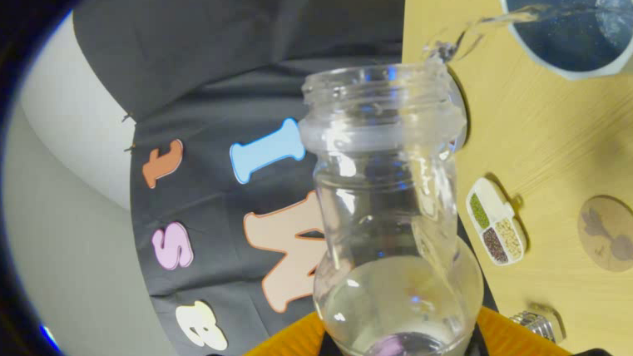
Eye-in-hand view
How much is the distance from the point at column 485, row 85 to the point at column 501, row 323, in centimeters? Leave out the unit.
32.4
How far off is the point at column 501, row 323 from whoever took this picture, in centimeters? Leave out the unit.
7.9
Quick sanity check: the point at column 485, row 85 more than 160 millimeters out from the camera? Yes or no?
Yes.
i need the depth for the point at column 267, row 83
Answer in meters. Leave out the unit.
1.012
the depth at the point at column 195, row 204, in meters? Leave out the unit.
0.982
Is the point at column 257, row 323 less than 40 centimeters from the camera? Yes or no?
No.
